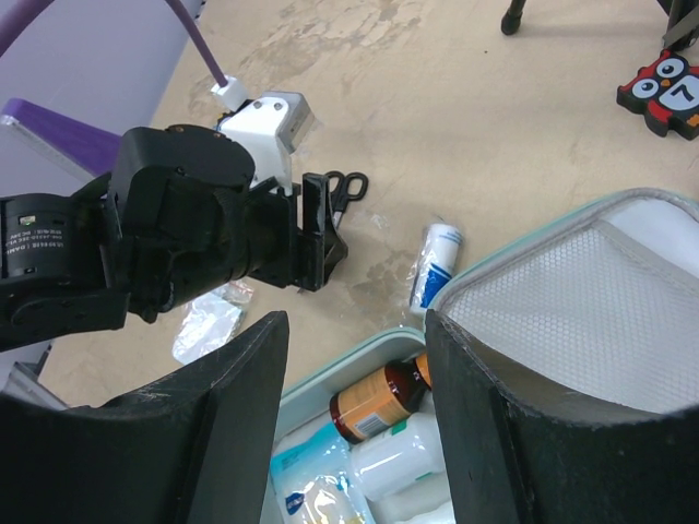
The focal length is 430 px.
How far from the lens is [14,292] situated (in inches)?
8.60

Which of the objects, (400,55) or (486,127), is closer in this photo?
(486,127)

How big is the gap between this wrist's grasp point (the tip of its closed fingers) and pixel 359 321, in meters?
0.275

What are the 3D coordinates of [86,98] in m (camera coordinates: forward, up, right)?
(0.680, 0.273, -0.435)

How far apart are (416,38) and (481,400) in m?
0.510

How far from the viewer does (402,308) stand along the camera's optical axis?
1.329 feet

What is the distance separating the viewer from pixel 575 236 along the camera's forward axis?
30.7 centimetres

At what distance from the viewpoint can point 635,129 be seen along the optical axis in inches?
13.95

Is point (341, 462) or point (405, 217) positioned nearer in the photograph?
point (341, 462)

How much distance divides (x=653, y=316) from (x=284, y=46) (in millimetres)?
566

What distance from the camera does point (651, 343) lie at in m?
0.266

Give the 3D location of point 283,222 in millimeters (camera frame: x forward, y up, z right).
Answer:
(342, 37, -59)

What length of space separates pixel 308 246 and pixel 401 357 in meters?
0.119

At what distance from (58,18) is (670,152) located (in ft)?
2.628

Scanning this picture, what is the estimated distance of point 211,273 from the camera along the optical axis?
29.1 cm

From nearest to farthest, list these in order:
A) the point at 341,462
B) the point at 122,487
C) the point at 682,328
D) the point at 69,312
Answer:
the point at 122,487, the point at 69,312, the point at 682,328, the point at 341,462

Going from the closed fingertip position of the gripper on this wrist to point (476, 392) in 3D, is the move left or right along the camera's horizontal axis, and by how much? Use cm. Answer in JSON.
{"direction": "right", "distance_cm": 2.5}

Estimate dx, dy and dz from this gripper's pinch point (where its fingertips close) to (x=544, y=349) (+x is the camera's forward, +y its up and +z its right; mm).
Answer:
(121, -33, 119)

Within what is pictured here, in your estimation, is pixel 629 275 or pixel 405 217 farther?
pixel 405 217

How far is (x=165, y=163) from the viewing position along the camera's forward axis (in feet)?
0.731

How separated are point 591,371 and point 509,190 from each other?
0.610ft

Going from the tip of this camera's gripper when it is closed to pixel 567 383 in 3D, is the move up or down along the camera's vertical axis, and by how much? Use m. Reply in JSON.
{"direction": "down", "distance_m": 0.052}

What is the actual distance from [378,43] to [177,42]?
46.6 cm

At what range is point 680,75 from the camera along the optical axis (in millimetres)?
334

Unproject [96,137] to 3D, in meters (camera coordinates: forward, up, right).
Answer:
(0.538, 0.167, -0.331)

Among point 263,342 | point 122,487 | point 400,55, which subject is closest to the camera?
point 122,487

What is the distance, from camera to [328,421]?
0.386 meters
